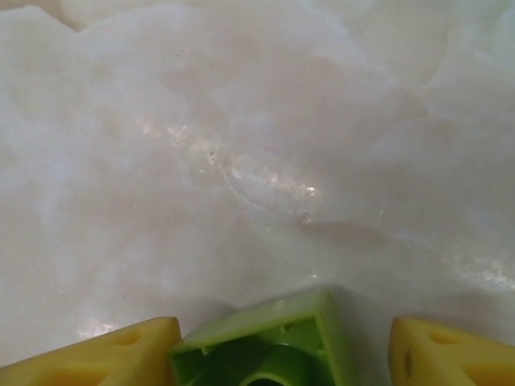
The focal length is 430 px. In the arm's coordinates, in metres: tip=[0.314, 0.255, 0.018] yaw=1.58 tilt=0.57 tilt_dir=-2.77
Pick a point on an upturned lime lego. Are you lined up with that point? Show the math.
Upturned lime lego: at (263, 373)
Going straight down, the gripper lands at: (286, 338)
Offset right in the picture ~ -0.001 m
Offset up in the picture ~ -0.002 m
Picture right, in the arm's axes = (cos(yaw), sin(yaw)) = (cos(1.58), sin(1.58)) = (-0.009, 1.000)
Picture up, in the arm's axes = (-sin(yaw), cos(yaw)) = (-1.000, -0.009)
Move = offset right * picture right + offset up * picture up = -0.001 * (-0.009, 1.000) + (-0.002) * (-1.000, -0.009) = (0.002, -0.001) m
Goal = tip + move = (0.314, 0.255) + (0.002, -0.001) = (0.316, 0.254) m
Distance to move = sqrt(0.002**2 + (-0.001)**2) = 0.002 m
Lined up (within 0.02 m)? 0.002 < 0.02, so yes
